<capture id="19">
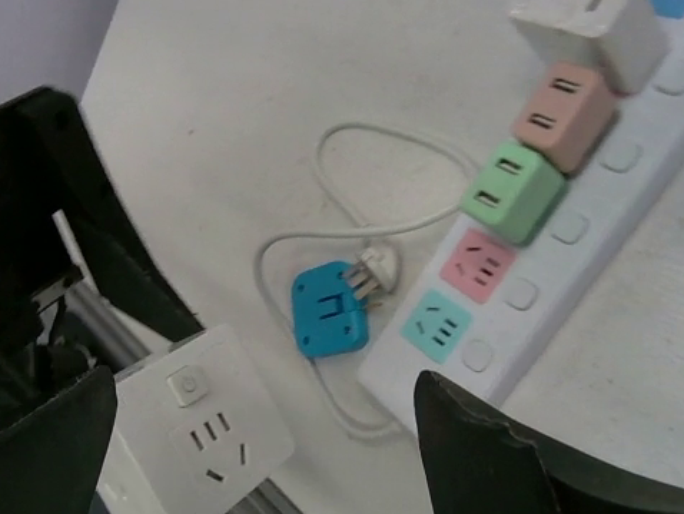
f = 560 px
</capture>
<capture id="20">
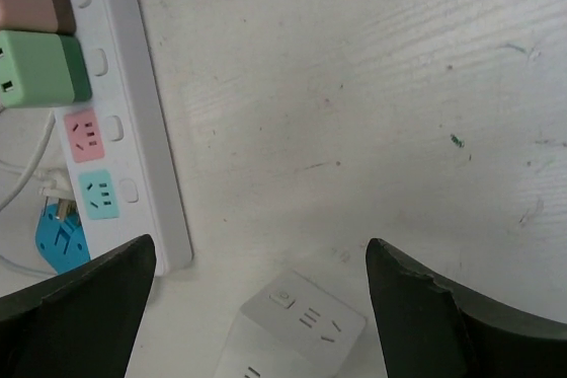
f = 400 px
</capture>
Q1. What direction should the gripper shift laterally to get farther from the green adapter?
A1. Right.

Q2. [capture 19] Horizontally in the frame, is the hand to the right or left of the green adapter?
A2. Left.

